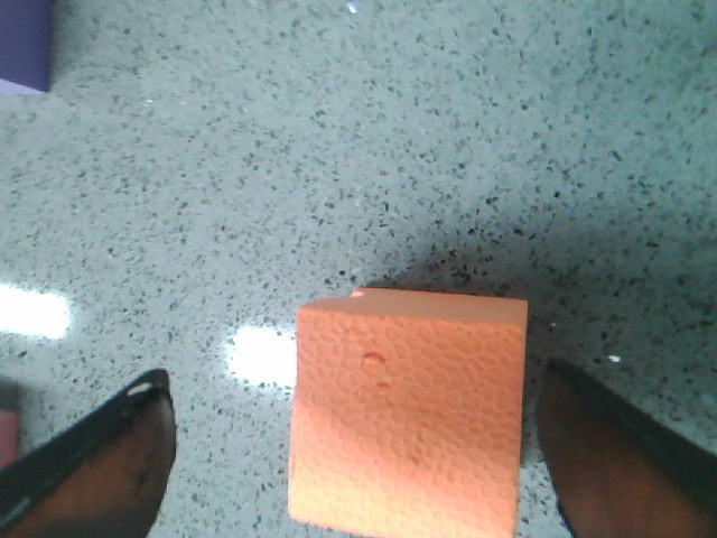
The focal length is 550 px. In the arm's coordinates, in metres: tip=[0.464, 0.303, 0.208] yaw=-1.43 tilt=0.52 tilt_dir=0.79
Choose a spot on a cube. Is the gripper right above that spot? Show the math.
Cube: at (409, 409)
Going straight down, the gripper lands at: (402, 384)
Error right in the image: about 0.002 m
Error up in the image: about -0.007 m
Image right, in the arm's axes = (cos(yaw), sin(yaw)) = (cos(-1.43), sin(-1.43)) = (0.140, -0.990)
Image up, in the arm's axes = (-sin(yaw), cos(yaw)) = (0.990, 0.140)
Move = error right * image right + error up * image up = 0.002 * (0.140, -0.990) + (-0.007) * (0.990, 0.140) = (-0.007, -0.003) m
Target = tip + move = (0.464, 0.303) + (-0.007, -0.003) = (0.457, 0.300) m
Distance to move = sqrt((-0.007)^2 + (-0.003)^2) = 0.008 m
Lined up (within 0.02 m)? 0.008 < 0.02, so yes
